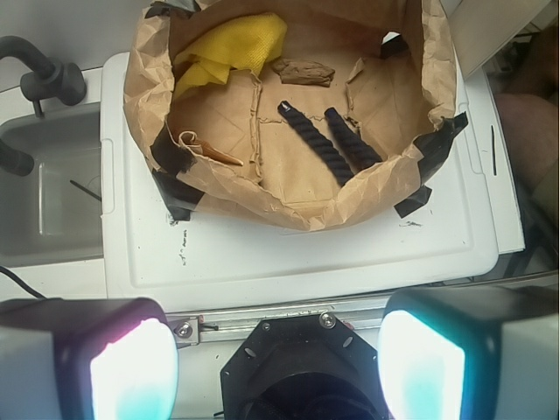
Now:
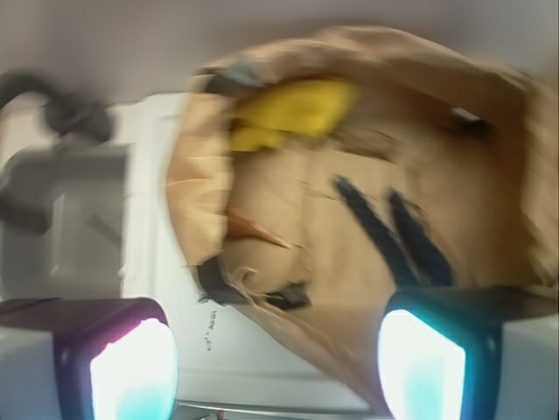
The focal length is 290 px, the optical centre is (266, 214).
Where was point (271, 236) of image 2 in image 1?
[226, 156]
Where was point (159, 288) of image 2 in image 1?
[134, 216]
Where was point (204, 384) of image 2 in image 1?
[182, 294]
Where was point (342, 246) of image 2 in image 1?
[291, 160]
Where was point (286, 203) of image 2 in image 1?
[239, 129]
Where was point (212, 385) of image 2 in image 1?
[189, 294]
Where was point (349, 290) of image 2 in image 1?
[300, 197]
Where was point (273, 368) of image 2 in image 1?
[241, 272]
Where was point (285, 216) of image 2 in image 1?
[239, 140]
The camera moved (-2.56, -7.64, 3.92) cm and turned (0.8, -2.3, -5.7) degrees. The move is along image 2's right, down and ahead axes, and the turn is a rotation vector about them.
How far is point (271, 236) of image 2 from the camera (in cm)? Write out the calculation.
In image 1: (226, 156)
Lens distortion: small
With the camera's turn undone = (226, 156) rotated by (-0.8, 2.3, 5.7) degrees = (244, 157)
Parallax in y = 157 - 236 = -79 px
Pixels from centre = 157 - 214 = -57 px
Depth = (focal length * move down - pixels from centre * move ahead) / parallax = (290 * (-7.64) - (-57) * 3.92) / (-79) = (-2215.6 - (-223.44)) / (-79) = -1992.16 / (-79) = 25.2 cm
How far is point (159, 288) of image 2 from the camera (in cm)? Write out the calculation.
In image 1: (134, 216)
Lens distortion: small
With the camera's turn undone = (134, 216) rotated by (-0.8, 2.3, 5.7) degrees = (148, 208)
Parallax in y = 208 - 288 = -80 px
Pixels from centre = 208 - 214 = -6 px
Depth = (focal length * move down - pixels from centre * move ahead) / parallax = (290 * (-7.64) - (-6) * 3.92) / (-80) = (-2215.6 - (-23.52)) / (-80) = -2192.08 / (-80) = 27.4 cm
